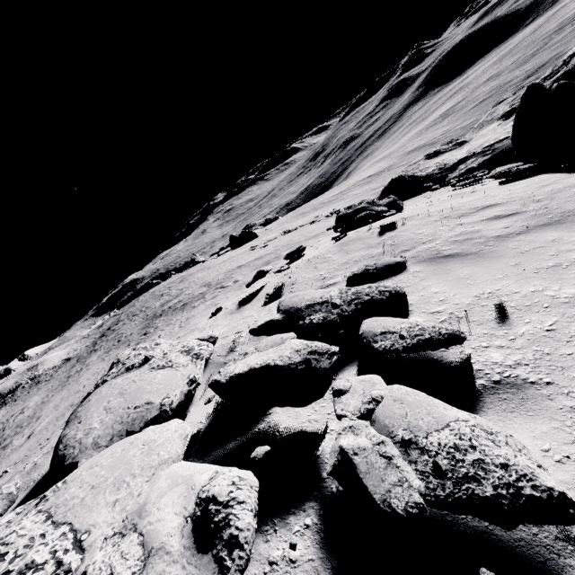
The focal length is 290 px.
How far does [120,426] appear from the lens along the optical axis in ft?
9.37

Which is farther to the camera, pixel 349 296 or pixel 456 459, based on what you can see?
pixel 349 296

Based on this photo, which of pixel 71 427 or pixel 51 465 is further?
pixel 71 427

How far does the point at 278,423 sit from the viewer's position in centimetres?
295

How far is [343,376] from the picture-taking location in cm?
329

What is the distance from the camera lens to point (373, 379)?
245 centimetres

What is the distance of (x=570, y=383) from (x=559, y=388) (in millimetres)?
102

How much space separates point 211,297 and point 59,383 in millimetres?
25433

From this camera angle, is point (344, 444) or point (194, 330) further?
point (194, 330)

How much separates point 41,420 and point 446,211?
24.7m

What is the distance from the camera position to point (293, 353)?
2.92m

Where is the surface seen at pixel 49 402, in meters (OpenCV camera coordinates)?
(-19.41, 9.43, 23.48)

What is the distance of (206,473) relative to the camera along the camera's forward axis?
196cm

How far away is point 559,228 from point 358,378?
4.52 m

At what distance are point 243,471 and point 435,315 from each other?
2.93 m

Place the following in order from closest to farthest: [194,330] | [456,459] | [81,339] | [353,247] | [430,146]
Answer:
[456,459] → [353,247] → [194,330] → [430,146] → [81,339]

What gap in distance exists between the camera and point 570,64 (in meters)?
27.6

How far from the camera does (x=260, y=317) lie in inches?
244

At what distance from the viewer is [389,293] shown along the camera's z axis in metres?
4.05

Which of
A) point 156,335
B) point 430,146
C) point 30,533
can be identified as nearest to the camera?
point 30,533

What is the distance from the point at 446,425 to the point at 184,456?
2.49m

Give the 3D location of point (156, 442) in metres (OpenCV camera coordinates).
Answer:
(-1.08, 1.28, 2.38)

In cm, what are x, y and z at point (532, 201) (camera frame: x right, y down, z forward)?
(513, -180, 602)
